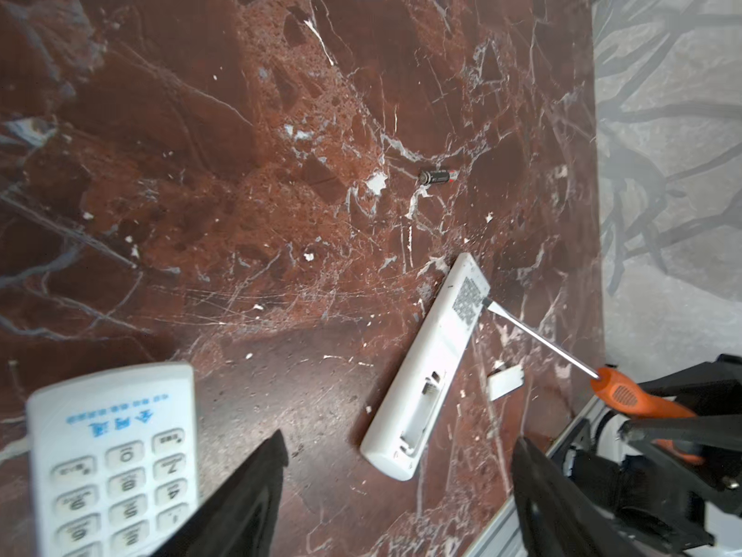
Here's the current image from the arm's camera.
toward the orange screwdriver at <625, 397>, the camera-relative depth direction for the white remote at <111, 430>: farther
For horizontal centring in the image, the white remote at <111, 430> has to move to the right.
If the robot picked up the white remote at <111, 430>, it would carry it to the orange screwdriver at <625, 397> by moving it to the right in the frame.
